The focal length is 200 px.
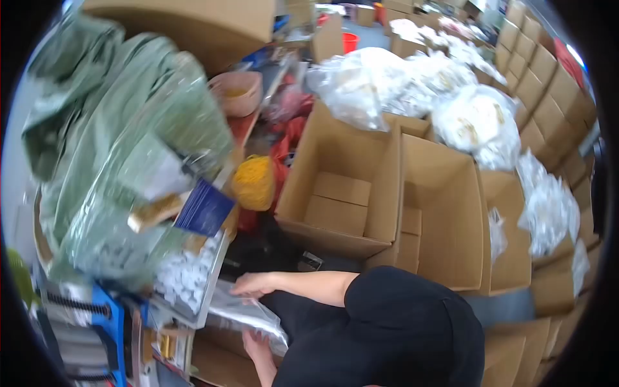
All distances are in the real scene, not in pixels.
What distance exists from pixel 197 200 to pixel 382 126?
72.6 centimetres

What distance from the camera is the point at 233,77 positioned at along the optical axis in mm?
653

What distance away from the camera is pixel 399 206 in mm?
562

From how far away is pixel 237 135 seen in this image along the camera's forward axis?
0.67 m

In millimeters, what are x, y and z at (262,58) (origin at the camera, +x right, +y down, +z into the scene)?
(-215, -665, 833)

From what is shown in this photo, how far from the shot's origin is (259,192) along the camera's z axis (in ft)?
1.36

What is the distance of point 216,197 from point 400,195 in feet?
1.74

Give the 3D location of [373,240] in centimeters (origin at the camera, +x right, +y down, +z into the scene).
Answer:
(19.5, 14.3, 52.4)

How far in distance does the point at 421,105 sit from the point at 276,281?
909 millimetres

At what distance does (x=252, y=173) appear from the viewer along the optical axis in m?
0.42

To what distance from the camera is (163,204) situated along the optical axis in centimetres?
21.5

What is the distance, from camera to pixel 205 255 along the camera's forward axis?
0.41 metres

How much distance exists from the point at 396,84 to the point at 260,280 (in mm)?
897

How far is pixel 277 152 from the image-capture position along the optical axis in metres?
0.95

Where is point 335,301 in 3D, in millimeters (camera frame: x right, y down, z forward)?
(62, 227, 356)

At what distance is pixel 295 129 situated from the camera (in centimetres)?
106.5

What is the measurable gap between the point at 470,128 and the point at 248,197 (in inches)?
35.94
